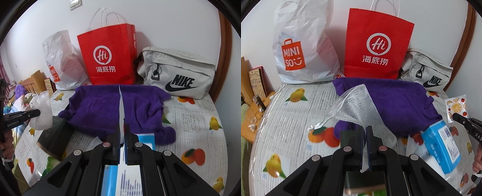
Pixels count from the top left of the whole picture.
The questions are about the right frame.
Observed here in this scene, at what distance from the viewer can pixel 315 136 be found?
22.0 cm

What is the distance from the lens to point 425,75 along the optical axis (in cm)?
39.0

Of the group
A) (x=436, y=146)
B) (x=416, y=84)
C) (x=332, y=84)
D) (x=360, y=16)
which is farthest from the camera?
(x=416, y=84)

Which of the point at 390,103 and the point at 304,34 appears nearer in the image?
the point at 304,34

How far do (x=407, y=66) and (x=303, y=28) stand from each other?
0.424 metres

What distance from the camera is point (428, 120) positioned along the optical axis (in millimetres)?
287

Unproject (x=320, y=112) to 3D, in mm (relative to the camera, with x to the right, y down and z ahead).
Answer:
(-117, 41, 271)

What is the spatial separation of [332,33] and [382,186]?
0.516m

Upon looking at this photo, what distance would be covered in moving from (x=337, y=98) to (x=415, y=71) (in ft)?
1.149

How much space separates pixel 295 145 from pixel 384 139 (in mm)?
209

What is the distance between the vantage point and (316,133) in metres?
0.226

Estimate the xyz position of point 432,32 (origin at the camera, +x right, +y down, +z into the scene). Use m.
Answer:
(0.380, -0.368, 0.360)

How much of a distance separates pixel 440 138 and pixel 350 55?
39.5cm

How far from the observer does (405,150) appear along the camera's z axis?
0.227 m

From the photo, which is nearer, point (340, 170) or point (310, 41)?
point (340, 170)

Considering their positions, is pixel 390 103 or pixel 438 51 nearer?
pixel 390 103

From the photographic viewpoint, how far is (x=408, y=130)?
235mm

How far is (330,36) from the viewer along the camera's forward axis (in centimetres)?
36.7

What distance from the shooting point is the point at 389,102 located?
0.340 m

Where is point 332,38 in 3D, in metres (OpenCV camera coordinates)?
(-0.126, -0.262, 0.372)

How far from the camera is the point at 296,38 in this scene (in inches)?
7.81

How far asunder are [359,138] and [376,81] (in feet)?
0.984

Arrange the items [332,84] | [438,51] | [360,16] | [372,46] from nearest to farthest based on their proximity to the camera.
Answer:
1. [360,16]
2. [372,46]
3. [332,84]
4. [438,51]
